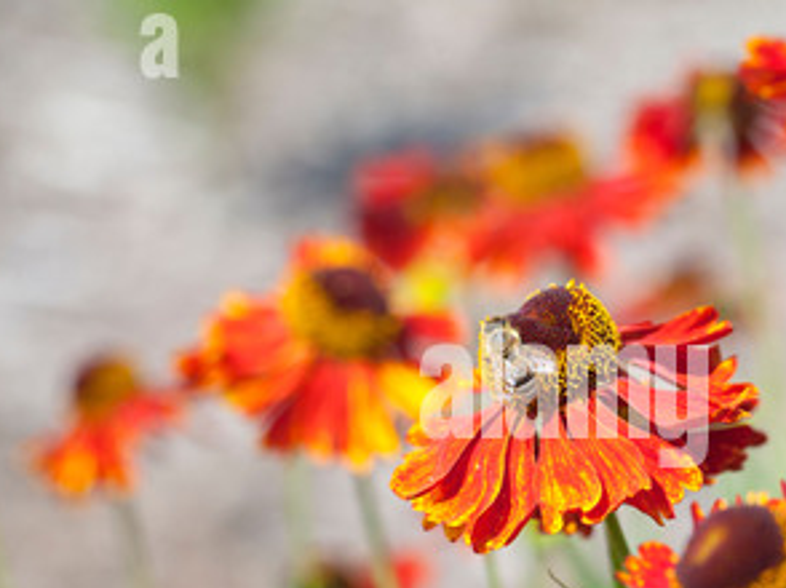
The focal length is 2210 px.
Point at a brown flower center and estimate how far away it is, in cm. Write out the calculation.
Pixel: (552, 348)
Edges: (482, 372), (616, 327)
Size in pixels = sqrt((616 - 482)^2 + (372 - 327)^2) = 141 px
Real size ≈ 1.9 cm
Depth = focal length * real size / size in pixels = 2210 * 1.9 / 141 = 29.8 cm
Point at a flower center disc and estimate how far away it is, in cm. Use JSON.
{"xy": [744, 570], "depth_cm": 29.3}
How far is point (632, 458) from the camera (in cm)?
29.4
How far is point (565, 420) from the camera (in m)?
0.30
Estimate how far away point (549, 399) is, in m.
0.31
